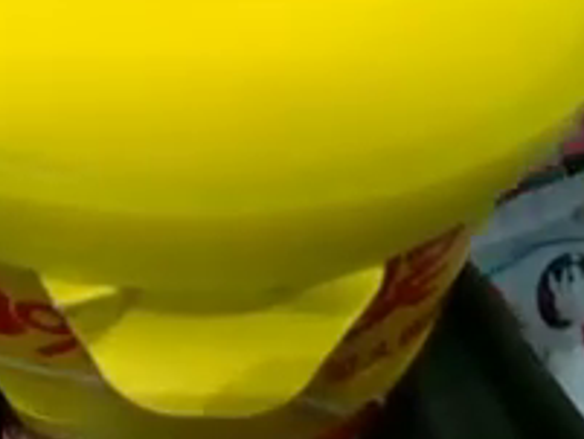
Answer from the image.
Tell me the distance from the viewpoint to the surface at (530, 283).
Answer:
80.3 cm.
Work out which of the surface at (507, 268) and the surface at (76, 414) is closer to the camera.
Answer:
The surface at (76, 414).
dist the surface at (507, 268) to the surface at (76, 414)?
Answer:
75.4 cm.
